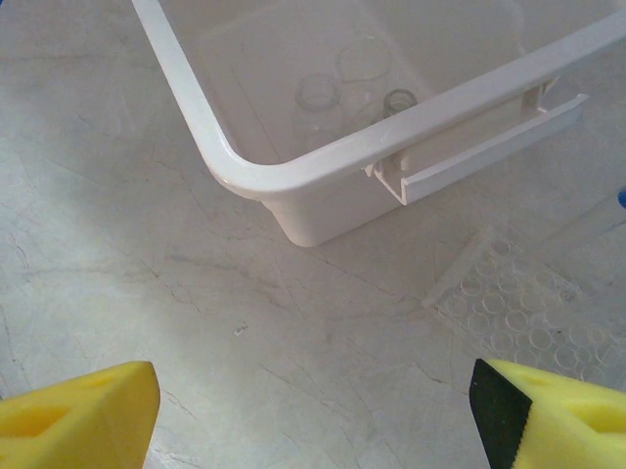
**Okay, the spot at (394,138) versus the spot at (60,26): which one's closer to the camera? Tell me briefly.**
the spot at (394,138)

**What's the range from the camera to the spot at (27,121)? A rough figure will do. Tell me briefly.**
Estimated at 40 centimetres.

**From the camera's point of view, which is nearer: the spot at (501,386) or the spot at (565,40)? Answer in a sentence.**
The spot at (501,386) sits closer.

**In this picture, how far from the camera is the spot at (77,306)? A rough figure will do. Tell me briefly.**
Approximately 33 centimetres.

**So how far away from us is the spot at (256,429) in this picture? A rough figure will do. Answer in a sentence.**
It's 29 centimetres away.

